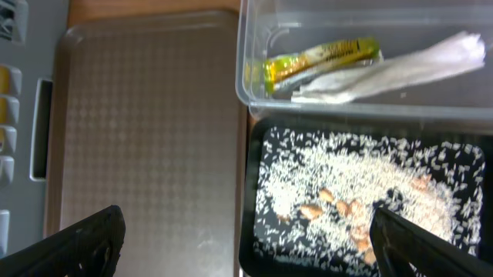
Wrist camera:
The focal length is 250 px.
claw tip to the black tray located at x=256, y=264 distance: 0.24 m
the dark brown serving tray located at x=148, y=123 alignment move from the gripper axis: 0.14 m left, 0.06 m down
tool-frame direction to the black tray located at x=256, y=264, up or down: down
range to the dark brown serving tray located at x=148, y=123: 0.36 m
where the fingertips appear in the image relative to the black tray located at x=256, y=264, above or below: above
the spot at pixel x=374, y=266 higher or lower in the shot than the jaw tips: lower
